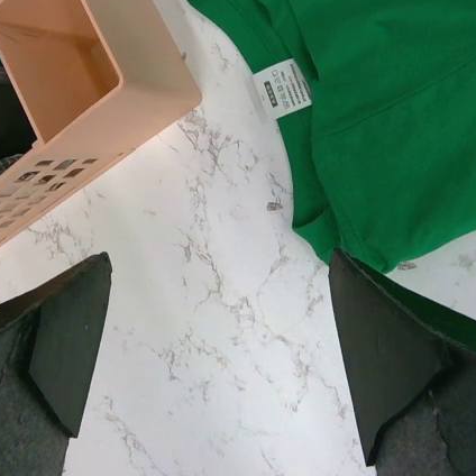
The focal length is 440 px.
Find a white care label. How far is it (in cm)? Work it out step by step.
Pixel: (282, 88)
Edges: (273, 65), (292, 113)
Span in pixels = sqrt((292 - 273)^2 + (113 - 65)^2) = 52 px
True span ≈ 3.1 cm
Depth = focal length * true span / span in pixels = 440 * 3.1 / 52 = 26.2 cm
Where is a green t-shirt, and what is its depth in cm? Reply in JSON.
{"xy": [432, 46], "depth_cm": 22.5}
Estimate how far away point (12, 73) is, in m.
0.24
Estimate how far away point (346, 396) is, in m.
0.28
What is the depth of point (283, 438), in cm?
30.2
